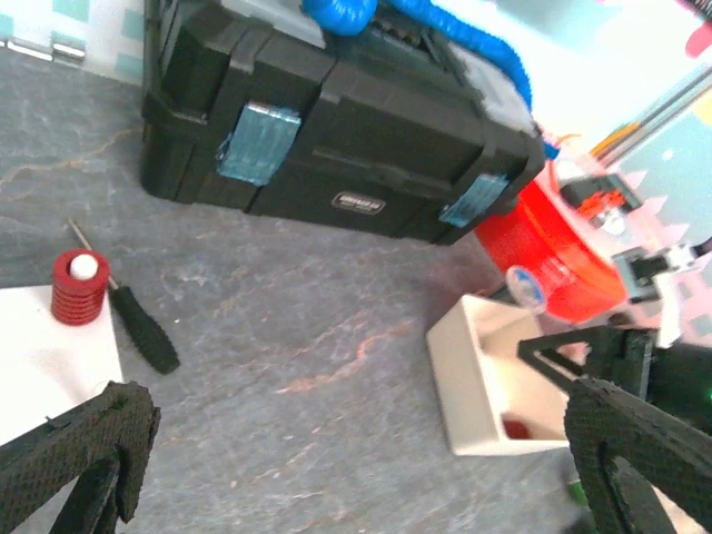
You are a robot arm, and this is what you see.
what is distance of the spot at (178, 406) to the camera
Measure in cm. Approximately 31.4 cm.
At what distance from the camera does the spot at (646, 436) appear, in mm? The spot at (646, 436) sits about 71 mm away.
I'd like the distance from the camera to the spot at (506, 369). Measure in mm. Depth: 488 mm.
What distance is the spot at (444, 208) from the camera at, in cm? That's 50.1 cm.
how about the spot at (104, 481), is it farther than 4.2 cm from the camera yes
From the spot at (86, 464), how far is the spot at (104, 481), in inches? I'd say 0.5 in.
